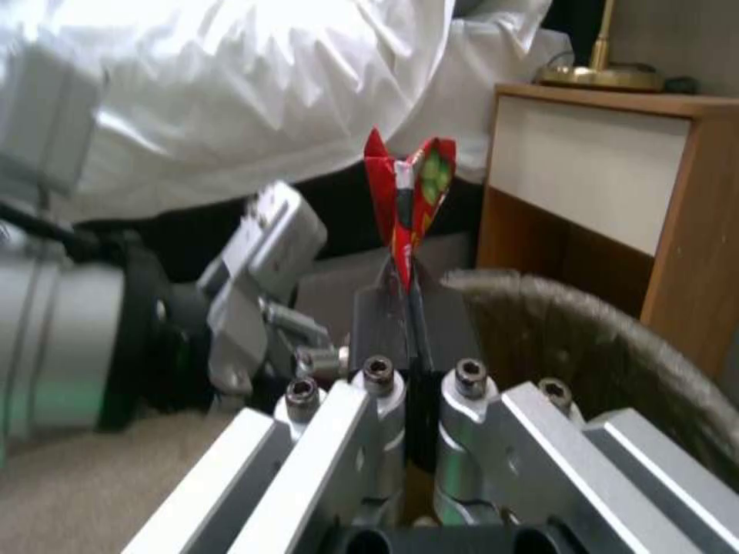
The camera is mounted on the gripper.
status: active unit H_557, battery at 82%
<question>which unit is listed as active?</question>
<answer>the active unit is H_557.</answer>
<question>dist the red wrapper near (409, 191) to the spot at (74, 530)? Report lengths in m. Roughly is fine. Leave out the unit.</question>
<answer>0.62</answer>
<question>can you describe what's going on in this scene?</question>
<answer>a gripper with dark fingertips is holding a crumpled red wrapper, with a lined bin just beyond it on the right. another blurry robot part is on the left, and behind them are shiny white bedding and a wooden cabinet with a brass lamp base on top.</answer>
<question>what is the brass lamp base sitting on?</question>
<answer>on top of the wooden cabinet</answer>
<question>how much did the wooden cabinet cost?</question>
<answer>can't tell that from a photo</answer>
